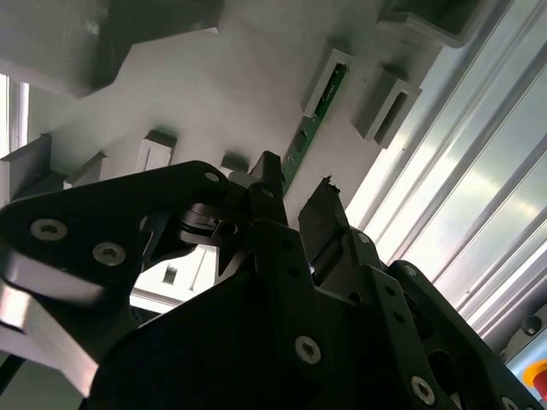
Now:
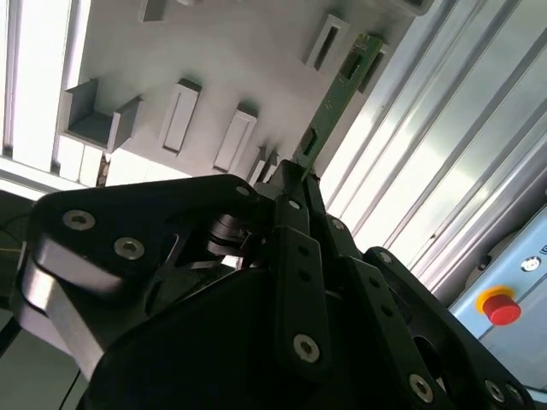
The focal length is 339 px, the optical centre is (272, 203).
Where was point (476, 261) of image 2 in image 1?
[520, 322]
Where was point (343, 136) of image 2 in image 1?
[355, 188]
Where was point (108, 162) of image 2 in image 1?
hidden
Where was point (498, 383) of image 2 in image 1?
on the gripper
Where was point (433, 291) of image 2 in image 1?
hidden
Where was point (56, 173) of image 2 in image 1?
hidden
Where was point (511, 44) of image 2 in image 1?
out of view
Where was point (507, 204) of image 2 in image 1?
out of view
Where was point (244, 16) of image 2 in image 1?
[223, 52]
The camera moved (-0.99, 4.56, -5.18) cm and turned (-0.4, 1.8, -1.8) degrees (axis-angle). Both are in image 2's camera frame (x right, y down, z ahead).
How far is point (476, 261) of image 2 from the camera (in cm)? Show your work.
Same point in image 1: (520, 322)
Lens distortion: small
Corrected for the turn = (520, 322) rotated by (0.4, -1.8, 1.8) degrees = (500, 324)
Shift in y = 324 - 261 = 63 px
Pixels from centre = 324 - 203 = 121 px
Depth = (focal length · move down - pixels from centre · move ahead) / shift = (339 · 4.56 - 121 · (-5.18)) / 63 = (1545.84 - (-626.78)) / 63 = 2172.62 / 63 = 34.5 cm
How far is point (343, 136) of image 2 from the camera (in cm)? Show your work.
Same point in image 1: (355, 188)
Lens distortion: small
Corrected for the turn = (355, 188) rotated by (0.4, -1.8, 1.8) degrees = (344, 188)
Shift in y = 188 - 136 = 52 px
Pixels from centre = 188 - 203 = -15 px
Depth = (focal length · move down - pixels from centre · move ahead) / shift = (339 · 4.56 - (-15) · (-5.18)) / 52 = (1545.84 - 77.7) / 52 = 1468.14 / 52 = 28.2 cm
